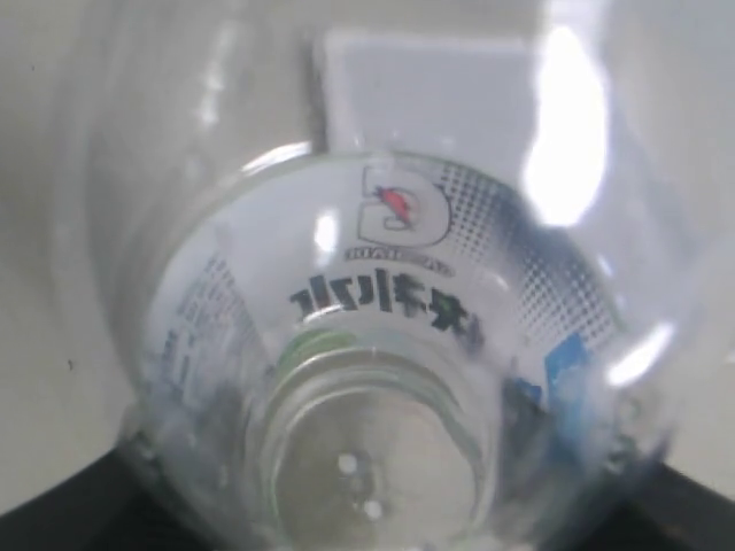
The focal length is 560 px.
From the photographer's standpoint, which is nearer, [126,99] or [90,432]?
[90,432]

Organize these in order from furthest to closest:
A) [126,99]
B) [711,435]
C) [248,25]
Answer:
[248,25] > [126,99] > [711,435]

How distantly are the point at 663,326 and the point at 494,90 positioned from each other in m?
0.151

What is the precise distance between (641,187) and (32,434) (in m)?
0.300

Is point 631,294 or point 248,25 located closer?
point 631,294

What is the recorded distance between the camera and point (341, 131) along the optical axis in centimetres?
29.4

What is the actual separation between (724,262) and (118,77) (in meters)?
0.321

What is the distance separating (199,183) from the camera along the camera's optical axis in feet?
0.876

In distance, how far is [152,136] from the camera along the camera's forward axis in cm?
27.6

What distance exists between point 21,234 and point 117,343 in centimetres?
6.7

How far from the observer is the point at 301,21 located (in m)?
0.337

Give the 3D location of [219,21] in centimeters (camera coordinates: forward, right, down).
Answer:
(32.8, -8.4, -13.3)

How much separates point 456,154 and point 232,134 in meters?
0.115

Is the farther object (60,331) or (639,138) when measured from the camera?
(639,138)

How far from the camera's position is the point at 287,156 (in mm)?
284

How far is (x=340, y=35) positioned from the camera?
327mm

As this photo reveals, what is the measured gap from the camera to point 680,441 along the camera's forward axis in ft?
0.777

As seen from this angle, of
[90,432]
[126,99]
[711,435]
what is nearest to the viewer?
[90,432]

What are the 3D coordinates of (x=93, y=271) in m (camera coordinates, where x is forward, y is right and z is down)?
(0.235, -0.112, 0.008)

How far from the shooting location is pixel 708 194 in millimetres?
310

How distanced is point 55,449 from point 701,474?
24.6 centimetres

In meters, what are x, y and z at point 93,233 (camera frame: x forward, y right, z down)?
(0.244, -0.116, -0.008)

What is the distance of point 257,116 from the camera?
0.967 ft
